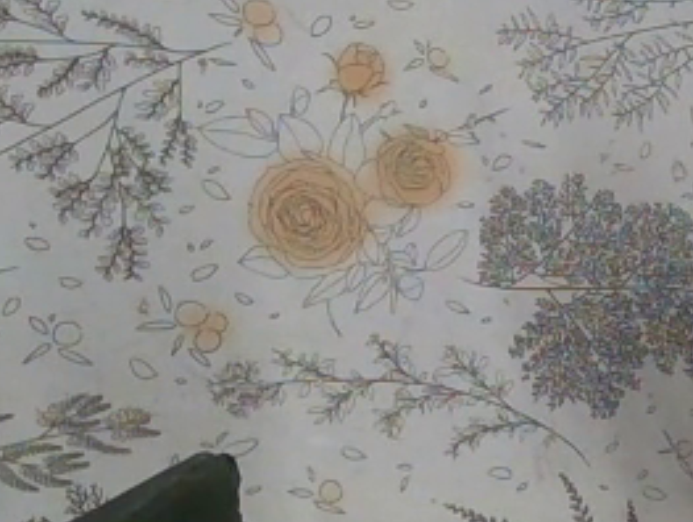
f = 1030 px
Point 478,475 is at a depth of 34 cm.
A straight line from point 19,309 to point 299,154 would be 10 cm long.
Point 657,191 sits 38 cm from the camera.
The distance of point 478,475 from point 657,191 is about 13 cm.
Measured point to point, point 32,420 and point 51,17 are 13 cm apart.
Measured from the camera, point 19,309 is 33 cm away.
Along the camera's viewing axis, point 299,154 is 36 cm out.
The z-distance from the camera to point 652,457 is 36 cm.
